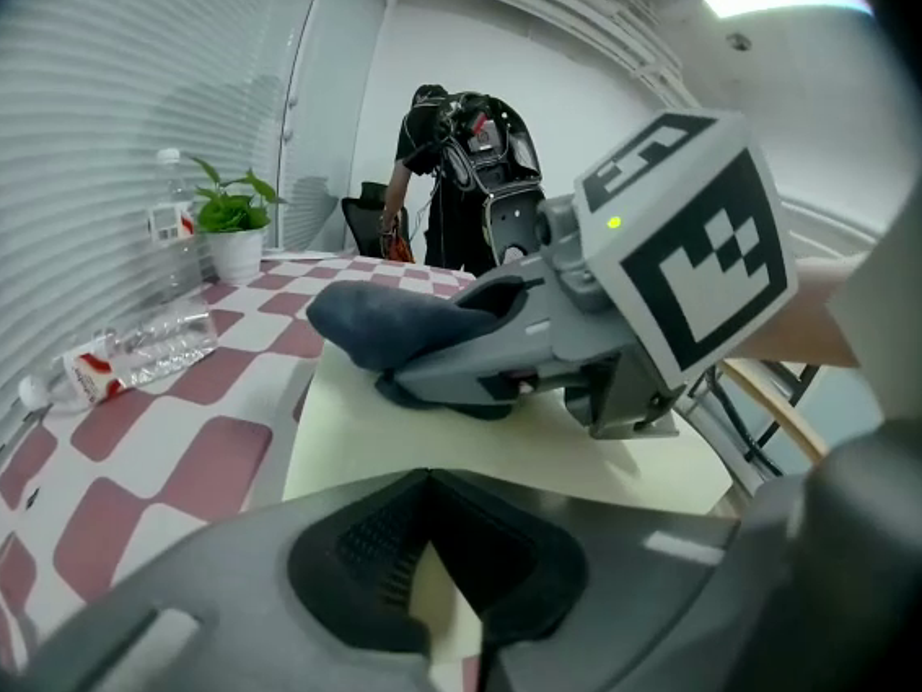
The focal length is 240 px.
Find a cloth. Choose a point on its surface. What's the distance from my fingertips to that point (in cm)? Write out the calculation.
Where the fingertips would meet: pixel (444, 462), depth ≈ 11.0 cm
Cloth: pixel (380, 324), depth ≈ 12.8 cm
Forward = object depth − fingertip depth = 12.8 − 11.0 = 1.8 cm
Right of the fingertips ≈ -3.3 cm
Down from the fingertips ≈ -6.7 cm
Distance = √(forward² + right² + down²) = √(1.8² + (-3.3)² + (-6.7)²) = 7.7 cm
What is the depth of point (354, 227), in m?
1.400
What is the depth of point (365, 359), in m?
0.138
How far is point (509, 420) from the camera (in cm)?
14.8
